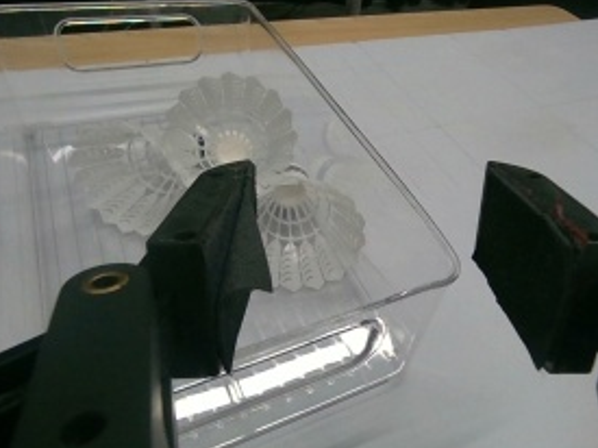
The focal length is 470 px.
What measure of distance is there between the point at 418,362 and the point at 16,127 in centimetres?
29.3

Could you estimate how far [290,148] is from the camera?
24.9 centimetres

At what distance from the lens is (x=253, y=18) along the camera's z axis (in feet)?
1.039

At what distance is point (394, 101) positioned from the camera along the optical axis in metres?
0.400

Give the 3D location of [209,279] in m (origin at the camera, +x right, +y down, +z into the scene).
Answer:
(-0.015, 0.009, 0.081)

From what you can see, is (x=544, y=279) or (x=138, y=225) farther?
(x=138, y=225)

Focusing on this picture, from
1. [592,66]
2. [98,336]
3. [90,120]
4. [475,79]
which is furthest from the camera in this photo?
[592,66]

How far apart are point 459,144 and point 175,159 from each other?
224mm

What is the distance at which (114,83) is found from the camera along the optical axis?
380mm

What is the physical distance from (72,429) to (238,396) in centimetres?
15.6

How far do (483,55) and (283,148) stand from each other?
337mm

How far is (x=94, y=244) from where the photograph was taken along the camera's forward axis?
0.266m

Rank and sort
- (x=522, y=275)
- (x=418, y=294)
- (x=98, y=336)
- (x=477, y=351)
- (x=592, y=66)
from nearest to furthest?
(x=98, y=336)
(x=522, y=275)
(x=418, y=294)
(x=477, y=351)
(x=592, y=66)

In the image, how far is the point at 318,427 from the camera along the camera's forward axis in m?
0.203

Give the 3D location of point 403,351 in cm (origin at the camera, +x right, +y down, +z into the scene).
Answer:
(4.7, 5.7, 20.6)

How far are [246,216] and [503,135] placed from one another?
0.337 metres

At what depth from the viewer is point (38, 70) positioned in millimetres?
368

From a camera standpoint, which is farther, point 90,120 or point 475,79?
point 475,79

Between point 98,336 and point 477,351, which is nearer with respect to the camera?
point 98,336

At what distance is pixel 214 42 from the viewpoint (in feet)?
1.140

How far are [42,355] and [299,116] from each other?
0.242 meters

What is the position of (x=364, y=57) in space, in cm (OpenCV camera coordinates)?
(6.3, -15.9, 44.9)

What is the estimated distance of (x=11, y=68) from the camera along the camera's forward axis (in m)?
0.340
